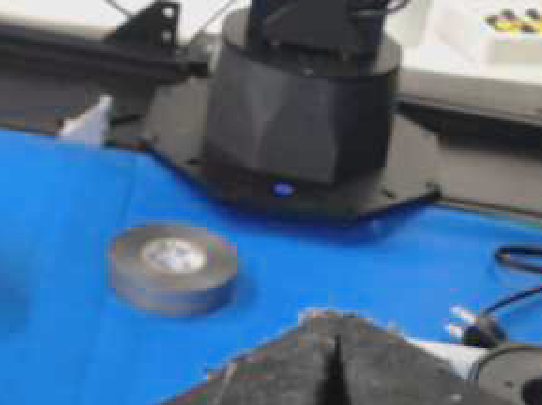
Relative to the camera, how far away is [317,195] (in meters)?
0.784

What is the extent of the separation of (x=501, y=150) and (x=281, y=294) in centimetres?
29.6

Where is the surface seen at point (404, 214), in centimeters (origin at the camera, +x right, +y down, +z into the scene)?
(8.7, 0.8, 80.2)

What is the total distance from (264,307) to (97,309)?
0.091 m

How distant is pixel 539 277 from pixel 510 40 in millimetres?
408

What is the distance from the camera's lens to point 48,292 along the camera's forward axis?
687mm

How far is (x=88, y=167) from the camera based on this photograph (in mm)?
831

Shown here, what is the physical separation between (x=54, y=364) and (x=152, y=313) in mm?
69

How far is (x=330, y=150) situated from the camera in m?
0.781

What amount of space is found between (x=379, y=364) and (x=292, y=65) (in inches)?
25.13

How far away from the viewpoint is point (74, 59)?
1005 mm

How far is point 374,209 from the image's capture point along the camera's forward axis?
2.544 feet

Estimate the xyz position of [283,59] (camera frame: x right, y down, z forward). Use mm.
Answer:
(8, -87, 765)

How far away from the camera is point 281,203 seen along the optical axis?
2.528 feet

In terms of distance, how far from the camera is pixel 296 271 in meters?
0.726

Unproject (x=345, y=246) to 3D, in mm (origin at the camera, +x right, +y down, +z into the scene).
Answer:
(46, 27, 757)

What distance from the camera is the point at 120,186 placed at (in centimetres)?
80.9
